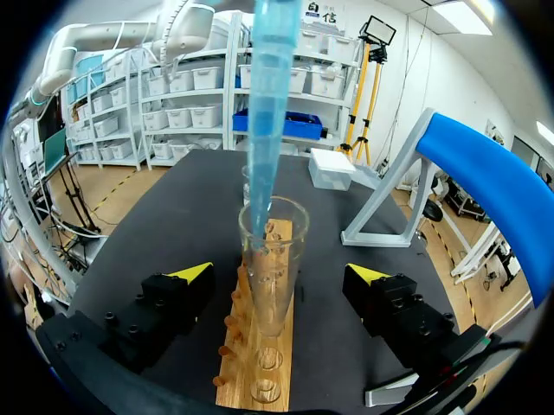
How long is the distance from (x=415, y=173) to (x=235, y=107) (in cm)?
267.2

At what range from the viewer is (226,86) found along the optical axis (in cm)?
141.7

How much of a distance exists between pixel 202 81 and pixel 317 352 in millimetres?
2033

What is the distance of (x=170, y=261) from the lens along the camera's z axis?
0.25m

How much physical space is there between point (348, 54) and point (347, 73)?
441 millimetres

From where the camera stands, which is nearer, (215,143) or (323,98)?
(323,98)

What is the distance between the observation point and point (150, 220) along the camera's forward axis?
0.31 meters

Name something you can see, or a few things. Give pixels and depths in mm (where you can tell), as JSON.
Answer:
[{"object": "clear test tube", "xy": [273, 277]}, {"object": "white box", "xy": [333, 169], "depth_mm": 440}]

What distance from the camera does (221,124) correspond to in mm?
1830

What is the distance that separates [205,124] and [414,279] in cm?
199.4

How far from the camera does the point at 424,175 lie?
0.23 m

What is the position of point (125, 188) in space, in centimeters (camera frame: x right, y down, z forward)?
(-185.0, -16.0, 159.6)

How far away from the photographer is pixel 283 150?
202.1cm

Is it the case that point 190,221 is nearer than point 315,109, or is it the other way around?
point 190,221

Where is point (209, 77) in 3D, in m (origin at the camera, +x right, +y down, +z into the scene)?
(-0.691, -1.218, 1.378)

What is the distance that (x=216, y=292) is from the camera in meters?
0.22

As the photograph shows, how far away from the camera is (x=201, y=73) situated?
52.61 inches

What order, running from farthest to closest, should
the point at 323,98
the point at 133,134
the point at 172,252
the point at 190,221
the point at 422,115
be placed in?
the point at 133,134 → the point at 323,98 → the point at 190,221 → the point at 172,252 → the point at 422,115
